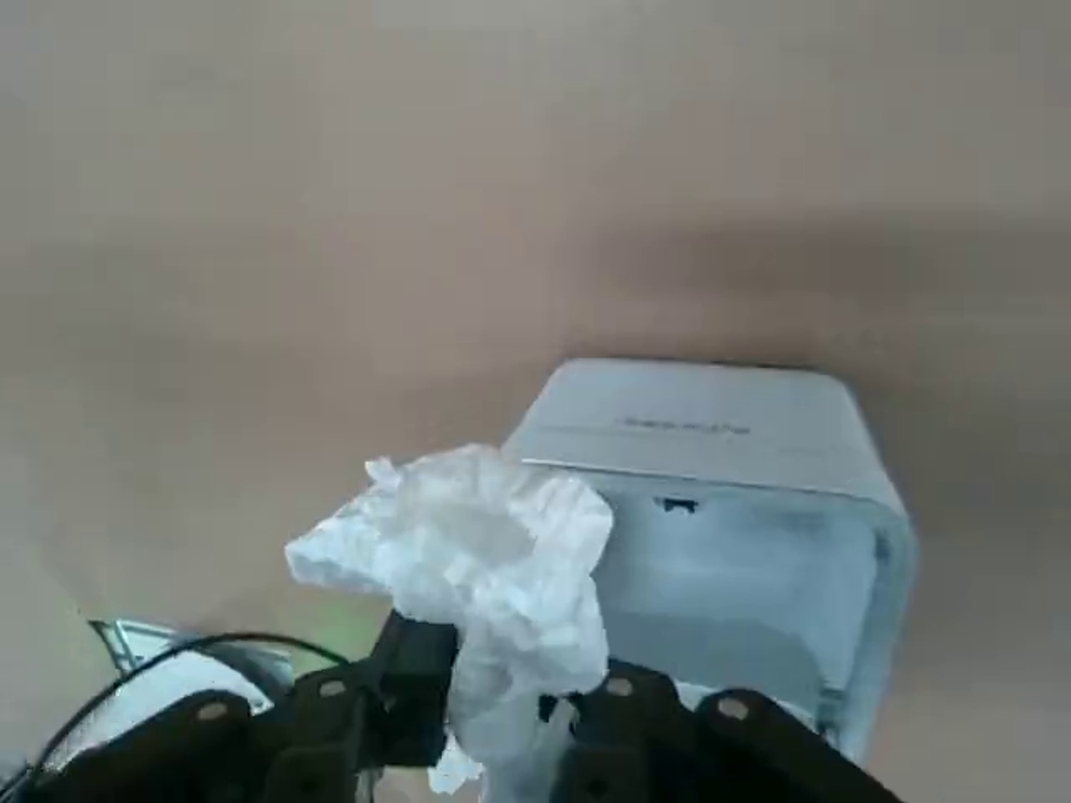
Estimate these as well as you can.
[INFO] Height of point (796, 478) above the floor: 113 mm
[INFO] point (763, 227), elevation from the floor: 0 mm
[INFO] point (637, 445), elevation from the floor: 102 mm
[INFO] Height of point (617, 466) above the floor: 119 mm
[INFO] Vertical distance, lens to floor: 300 mm
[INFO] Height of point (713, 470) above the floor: 114 mm
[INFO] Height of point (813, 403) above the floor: 47 mm
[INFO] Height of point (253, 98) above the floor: 0 mm
